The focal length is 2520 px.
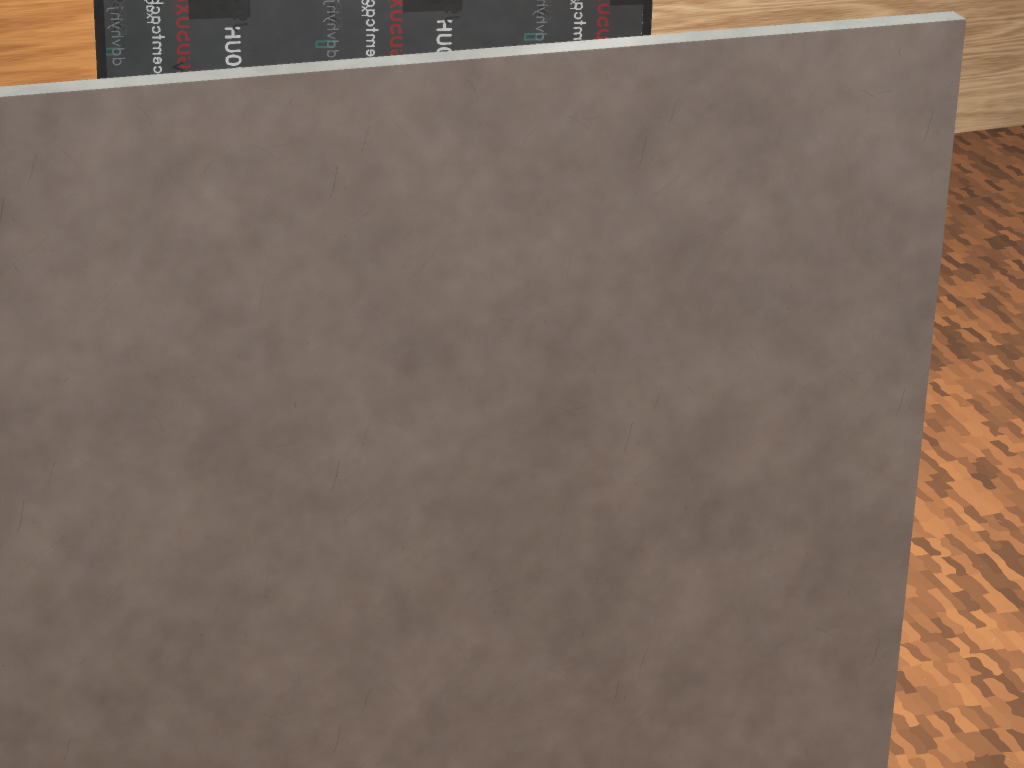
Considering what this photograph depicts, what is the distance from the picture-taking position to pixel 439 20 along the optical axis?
2375 mm

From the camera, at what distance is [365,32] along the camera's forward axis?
2.366m

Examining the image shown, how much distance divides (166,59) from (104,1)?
0.260 feet

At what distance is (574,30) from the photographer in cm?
240.4

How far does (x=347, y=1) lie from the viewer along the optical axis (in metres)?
2.350

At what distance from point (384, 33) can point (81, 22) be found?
6.850ft

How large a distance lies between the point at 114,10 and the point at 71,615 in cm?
74.3

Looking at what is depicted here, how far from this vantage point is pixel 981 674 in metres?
3.744

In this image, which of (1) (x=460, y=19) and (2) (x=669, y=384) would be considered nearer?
(2) (x=669, y=384)

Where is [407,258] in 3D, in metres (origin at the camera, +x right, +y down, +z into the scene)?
(-0.072, -0.087, 1.737)

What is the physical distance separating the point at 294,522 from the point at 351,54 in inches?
27.85

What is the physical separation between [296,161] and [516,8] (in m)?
0.749

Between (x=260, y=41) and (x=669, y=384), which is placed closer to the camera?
(x=669, y=384)

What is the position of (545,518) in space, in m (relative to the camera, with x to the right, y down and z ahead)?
(0.025, 0.100, 1.863)

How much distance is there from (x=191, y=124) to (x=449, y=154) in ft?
0.593

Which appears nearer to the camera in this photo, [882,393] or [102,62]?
[882,393]

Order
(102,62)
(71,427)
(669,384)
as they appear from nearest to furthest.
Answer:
(71,427) → (669,384) → (102,62)

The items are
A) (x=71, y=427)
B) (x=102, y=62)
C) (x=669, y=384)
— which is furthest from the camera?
(x=102, y=62)

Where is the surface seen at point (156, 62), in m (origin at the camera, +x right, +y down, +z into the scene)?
(-0.330, -0.299, 2.340)

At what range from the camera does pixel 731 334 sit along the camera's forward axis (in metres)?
1.847

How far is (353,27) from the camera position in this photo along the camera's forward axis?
2362 mm

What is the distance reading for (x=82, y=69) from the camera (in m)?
4.377

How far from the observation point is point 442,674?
1.892 m
